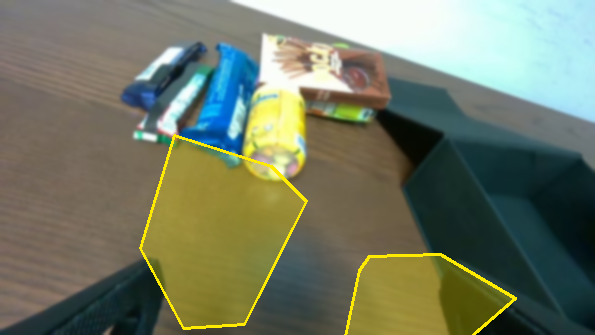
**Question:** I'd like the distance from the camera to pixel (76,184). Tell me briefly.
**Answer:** 23.2 cm, roughly.

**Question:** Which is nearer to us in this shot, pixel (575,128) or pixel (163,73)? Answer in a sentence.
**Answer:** Pixel (163,73) is closest.

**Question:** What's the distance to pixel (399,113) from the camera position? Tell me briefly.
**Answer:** Roughly 39.8 cm from the viewpoint.

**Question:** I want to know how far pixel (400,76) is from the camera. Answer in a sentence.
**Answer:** I'd estimate 53.9 cm.

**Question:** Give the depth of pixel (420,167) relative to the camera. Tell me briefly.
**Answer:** Approximately 32.0 cm.

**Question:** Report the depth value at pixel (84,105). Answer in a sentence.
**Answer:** That's 28.4 cm.

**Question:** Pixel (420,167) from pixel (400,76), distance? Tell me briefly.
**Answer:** About 27.8 cm, straight-line.

